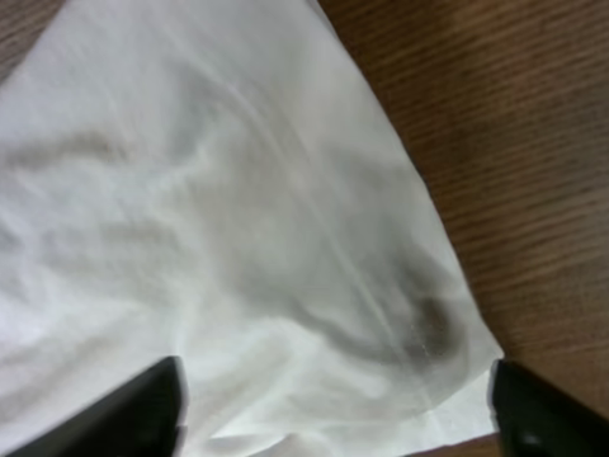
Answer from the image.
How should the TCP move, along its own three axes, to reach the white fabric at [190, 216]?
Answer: It's 1.9 inches left, 0.8 inches up and 1.8 inches forward.
